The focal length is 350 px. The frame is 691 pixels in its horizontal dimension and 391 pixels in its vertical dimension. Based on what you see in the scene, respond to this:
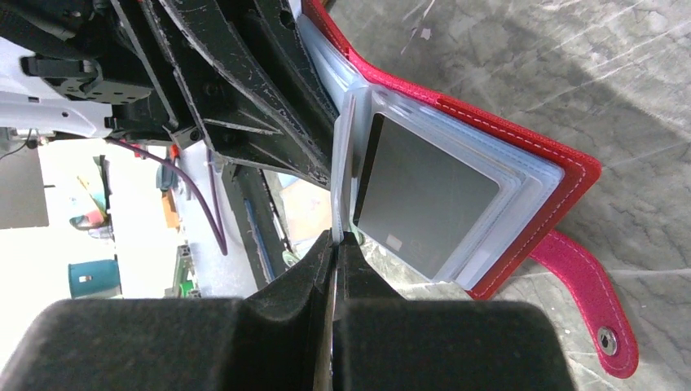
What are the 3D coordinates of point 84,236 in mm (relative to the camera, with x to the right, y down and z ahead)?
(-2018, 323, 2640)

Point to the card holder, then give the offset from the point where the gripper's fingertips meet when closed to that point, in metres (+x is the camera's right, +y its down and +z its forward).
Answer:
(574, 175), offset (0.073, -0.024, -0.044)

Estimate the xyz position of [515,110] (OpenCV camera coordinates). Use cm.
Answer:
(7.5, -3.9, 16.2)

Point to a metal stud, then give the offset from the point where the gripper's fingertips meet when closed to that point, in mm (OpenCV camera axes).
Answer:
(607, 341), offset (107, 40, -11)

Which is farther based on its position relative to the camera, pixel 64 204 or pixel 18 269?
pixel 64 204

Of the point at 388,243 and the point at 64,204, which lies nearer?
the point at 388,243

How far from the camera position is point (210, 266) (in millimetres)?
686

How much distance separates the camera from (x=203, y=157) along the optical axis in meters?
0.646

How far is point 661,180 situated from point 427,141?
8.3cm

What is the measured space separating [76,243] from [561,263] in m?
3.266

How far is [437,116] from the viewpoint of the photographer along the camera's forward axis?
121 mm

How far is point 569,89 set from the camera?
0.143m

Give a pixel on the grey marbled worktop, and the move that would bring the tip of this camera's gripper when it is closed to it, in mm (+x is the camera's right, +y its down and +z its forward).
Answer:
[570,66], offset (94, -70, -8)

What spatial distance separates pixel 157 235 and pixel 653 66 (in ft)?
10.440

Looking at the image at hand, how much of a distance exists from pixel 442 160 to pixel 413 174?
13 mm

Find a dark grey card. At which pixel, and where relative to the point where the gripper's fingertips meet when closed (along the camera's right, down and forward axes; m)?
[424,195], offset (0.033, -0.018, -0.017)

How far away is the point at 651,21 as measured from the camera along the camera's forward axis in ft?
0.394

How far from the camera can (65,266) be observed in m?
2.484

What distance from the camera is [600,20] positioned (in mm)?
132

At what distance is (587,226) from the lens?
0.142m

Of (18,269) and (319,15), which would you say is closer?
(319,15)
